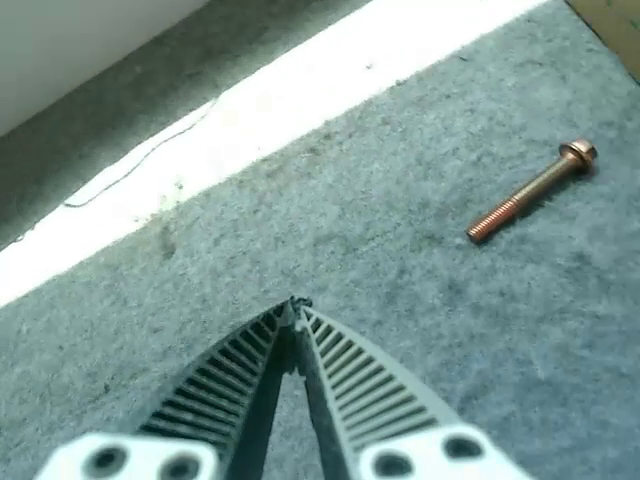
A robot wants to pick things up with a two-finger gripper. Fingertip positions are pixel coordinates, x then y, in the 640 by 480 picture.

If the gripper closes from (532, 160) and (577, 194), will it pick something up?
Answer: Yes

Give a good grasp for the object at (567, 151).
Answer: [[503, 163], [580, 211]]

